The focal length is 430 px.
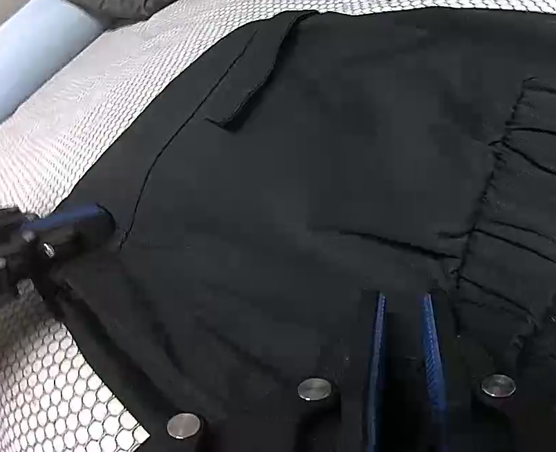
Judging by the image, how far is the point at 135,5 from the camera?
26.00 inches

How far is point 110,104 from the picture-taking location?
42.3 centimetres

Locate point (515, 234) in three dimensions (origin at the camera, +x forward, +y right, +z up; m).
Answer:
(0.113, 0.070, -0.003)

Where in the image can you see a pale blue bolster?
[16,64]

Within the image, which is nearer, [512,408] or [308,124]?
[512,408]

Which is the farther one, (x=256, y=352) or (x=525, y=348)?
(x=256, y=352)

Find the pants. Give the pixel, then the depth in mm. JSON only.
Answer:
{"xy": [384, 153], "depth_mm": 158}

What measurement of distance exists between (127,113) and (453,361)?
1.243ft

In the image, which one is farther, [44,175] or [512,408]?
[44,175]

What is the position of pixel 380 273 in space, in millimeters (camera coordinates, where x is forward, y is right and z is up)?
(132, 32, -15)

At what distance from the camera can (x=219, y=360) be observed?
14.4 cm

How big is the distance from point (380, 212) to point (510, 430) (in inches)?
3.75

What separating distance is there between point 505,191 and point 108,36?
771 millimetres

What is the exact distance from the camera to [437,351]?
0.082 m

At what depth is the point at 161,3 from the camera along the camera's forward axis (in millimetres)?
658

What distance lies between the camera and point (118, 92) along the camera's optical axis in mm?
437

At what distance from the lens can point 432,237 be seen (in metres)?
0.128

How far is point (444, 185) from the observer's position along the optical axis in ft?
0.446
